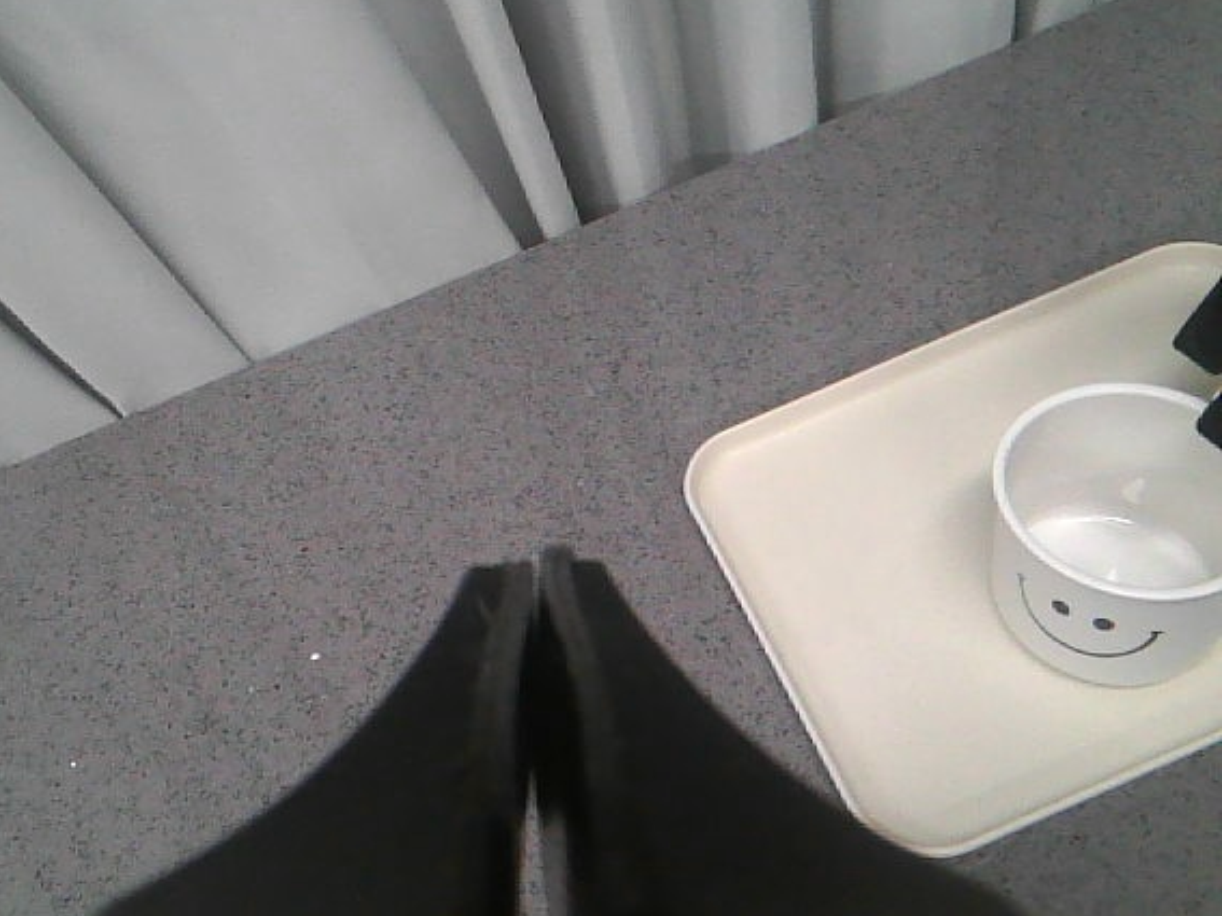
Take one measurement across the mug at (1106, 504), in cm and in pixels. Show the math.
Physical span ≈ 11.8 cm
Edges: (1106, 384), (1106, 684)
Span in pixels = 684 - 384 = 300 px
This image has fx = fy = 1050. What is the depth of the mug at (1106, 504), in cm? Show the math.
Distance from the camera = focal length * physical span / span in pixels = 1050 * 11.8 / 300 = 41.3 cm
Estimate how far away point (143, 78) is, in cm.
55.3
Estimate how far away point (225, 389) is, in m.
0.682
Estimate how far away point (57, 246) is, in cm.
57.3
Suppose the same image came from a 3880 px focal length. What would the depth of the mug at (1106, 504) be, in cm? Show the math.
Distance from the camera = focal length * physical span / span in pixels = 3880 * 11.8 / 300 = 152.6 cm
